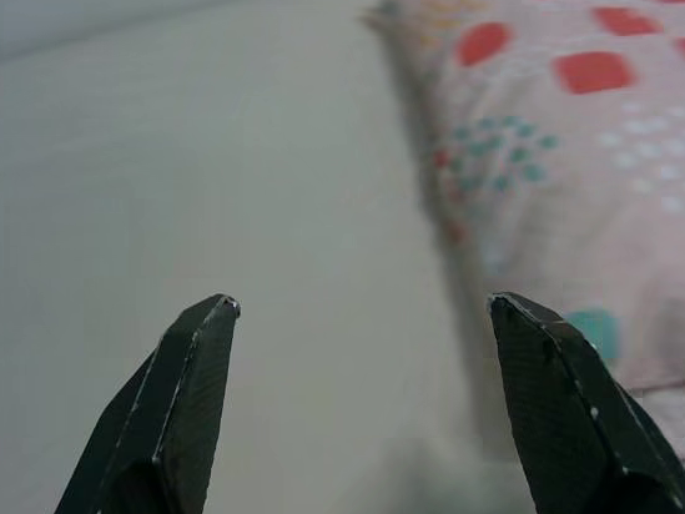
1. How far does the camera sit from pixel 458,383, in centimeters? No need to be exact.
40 centimeters.
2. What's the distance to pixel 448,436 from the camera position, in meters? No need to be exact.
0.38 meters.
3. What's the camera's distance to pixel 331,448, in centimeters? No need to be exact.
37 centimeters.
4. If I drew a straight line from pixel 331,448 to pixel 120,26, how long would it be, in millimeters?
764 millimeters.
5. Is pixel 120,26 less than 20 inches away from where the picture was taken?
No.
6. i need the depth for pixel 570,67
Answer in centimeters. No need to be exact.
44 centimeters.
